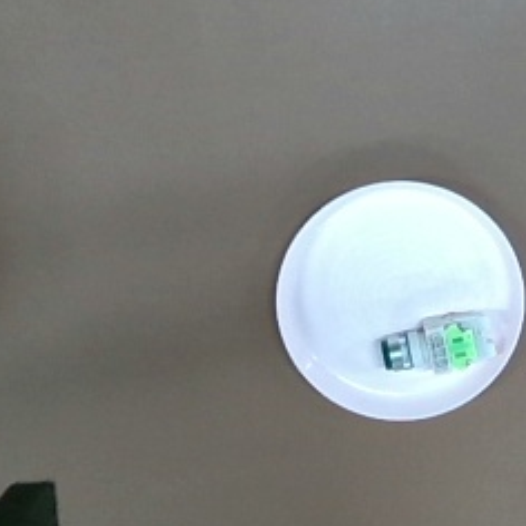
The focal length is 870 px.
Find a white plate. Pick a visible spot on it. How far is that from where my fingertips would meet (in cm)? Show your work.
Where the fingertips would meet: pixel (314, 496), depth ≈ 16.4 cm
White plate: pixel (353, 257), depth ≈ 64.8 cm
Forward = object depth - fingertip depth = 64.8 - 16.4 = 48.4 cm
Right of the fingertips ≈ -0.2 cm
Down from the fingertips ≈ -0.3 cm
Total distance = √(forward² + right² + down²) = √(48.4² + (-0.2)² + (-0.3)²) = 48.4 cm
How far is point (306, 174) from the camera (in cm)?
64.3
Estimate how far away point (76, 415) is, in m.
0.675
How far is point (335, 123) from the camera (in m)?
0.637
